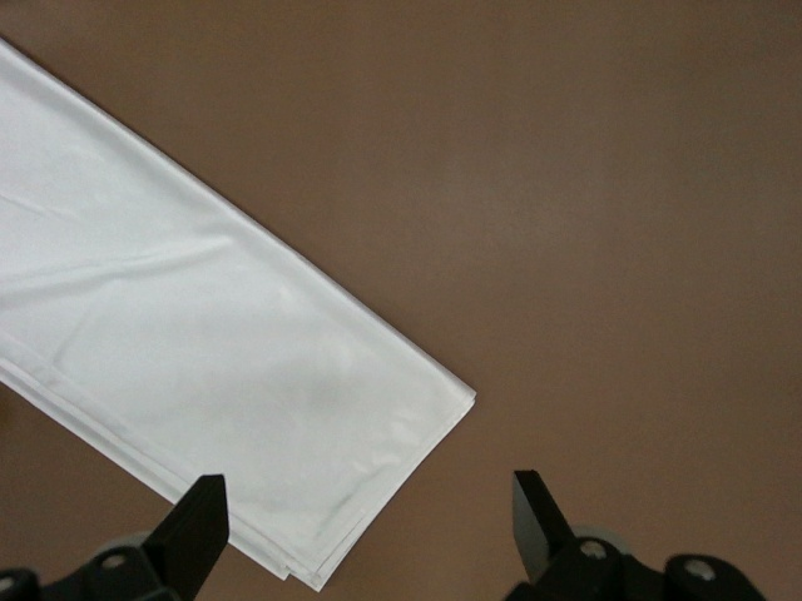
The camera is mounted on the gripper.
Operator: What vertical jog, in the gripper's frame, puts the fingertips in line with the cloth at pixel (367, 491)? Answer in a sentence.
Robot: In the gripper frame, the vertical correction needed to align with the cloth is 20.8 cm down.
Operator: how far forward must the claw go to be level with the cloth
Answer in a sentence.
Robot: Ignoring sideways offset, the cloth is ahead of the fingertips along the approach axis by 38.2 cm.
